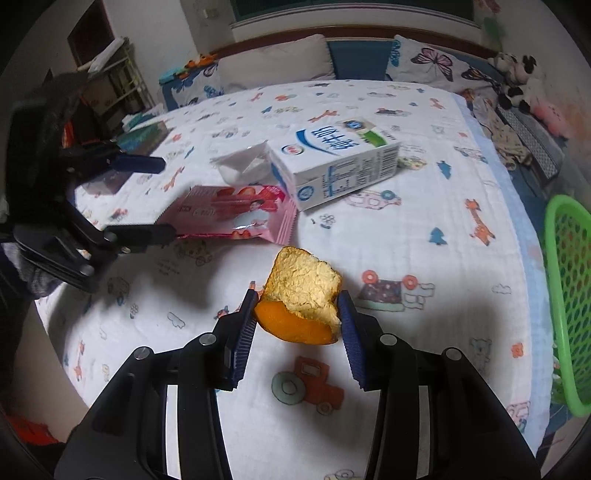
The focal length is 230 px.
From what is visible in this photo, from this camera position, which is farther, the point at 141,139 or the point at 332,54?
the point at 332,54

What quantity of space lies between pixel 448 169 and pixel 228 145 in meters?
0.296

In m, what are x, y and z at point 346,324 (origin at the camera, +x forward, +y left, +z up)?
(0.094, -0.022, -0.038)

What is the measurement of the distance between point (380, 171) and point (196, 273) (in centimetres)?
18.7

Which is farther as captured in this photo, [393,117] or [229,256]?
[393,117]

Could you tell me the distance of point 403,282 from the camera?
14.5 cm

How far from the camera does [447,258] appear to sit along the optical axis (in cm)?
14.7

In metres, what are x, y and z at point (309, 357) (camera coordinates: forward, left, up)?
(0.128, -0.008, -0.075)

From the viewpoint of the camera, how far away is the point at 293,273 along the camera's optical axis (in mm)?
122

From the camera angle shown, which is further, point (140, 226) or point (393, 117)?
point (393, 117)

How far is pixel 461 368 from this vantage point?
5.2 centimetres

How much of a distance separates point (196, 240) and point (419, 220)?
20.3 centimetres

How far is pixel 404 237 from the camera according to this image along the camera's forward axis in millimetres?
166

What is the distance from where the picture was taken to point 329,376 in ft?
0.390

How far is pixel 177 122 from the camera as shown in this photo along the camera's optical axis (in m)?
0.470

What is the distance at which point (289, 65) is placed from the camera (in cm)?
86.0

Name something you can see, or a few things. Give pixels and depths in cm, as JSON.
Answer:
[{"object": "bed", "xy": [406, 229], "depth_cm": 16.9}]

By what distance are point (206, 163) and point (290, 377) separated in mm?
281
